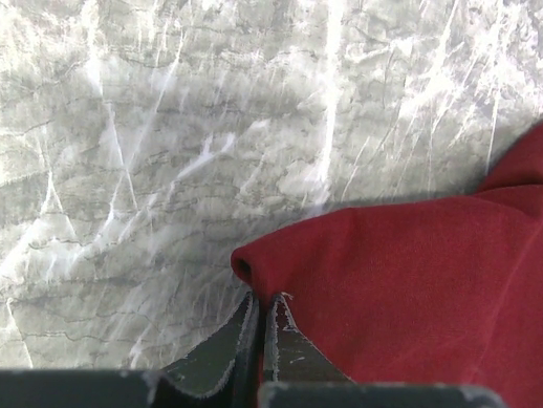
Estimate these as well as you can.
Operator: distance from camera to the red cloth at 485,288?
Robot: Around 0.195m.
Operator: L/R offset to the red cloth at 485,288 from the tips?
Robot: About 0.103m to the right, I think.
